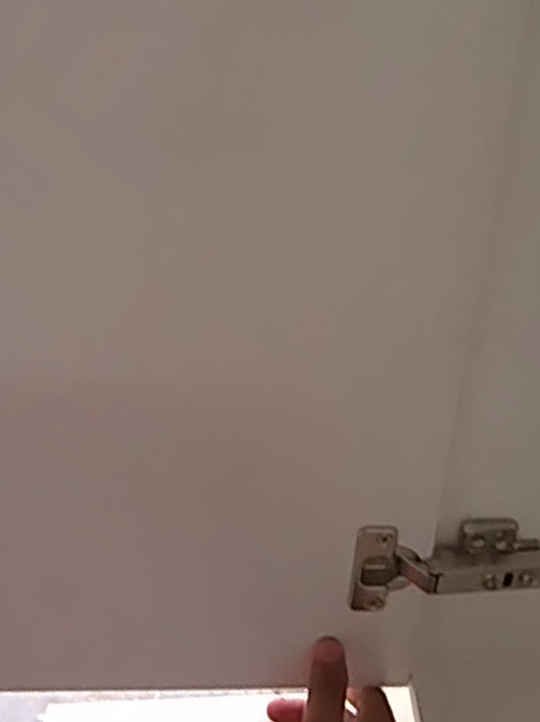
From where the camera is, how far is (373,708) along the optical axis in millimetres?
432

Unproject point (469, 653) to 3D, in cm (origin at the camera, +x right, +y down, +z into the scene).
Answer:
(15.0, 21.8, 54.1)

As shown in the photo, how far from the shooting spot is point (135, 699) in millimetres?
1067

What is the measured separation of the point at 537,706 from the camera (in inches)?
19.96

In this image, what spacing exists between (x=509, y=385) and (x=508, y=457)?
61mm

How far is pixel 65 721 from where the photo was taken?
103.9cm

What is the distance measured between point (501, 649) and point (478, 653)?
0.058 feet

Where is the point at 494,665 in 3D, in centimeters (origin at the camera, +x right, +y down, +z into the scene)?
(16.6, 22.3, 53.1)

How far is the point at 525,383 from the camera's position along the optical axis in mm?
591

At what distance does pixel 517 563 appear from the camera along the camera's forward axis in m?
0.399

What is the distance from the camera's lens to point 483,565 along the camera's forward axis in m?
0.400

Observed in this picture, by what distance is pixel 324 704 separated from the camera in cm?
40.8

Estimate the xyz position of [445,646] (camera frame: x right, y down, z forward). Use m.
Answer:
(0.133, 0.215, 0.549)

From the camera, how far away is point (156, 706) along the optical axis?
1053 mm
